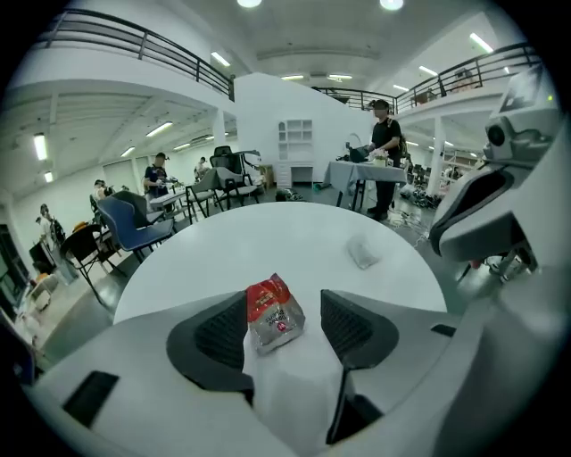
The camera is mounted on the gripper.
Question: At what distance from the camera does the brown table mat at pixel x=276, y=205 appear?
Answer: I don't see the brown table mat anywhere in the frame.

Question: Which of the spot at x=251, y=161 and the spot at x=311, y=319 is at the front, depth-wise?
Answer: Going with the spot at x=311, y=319.

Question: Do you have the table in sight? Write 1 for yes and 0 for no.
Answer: 1

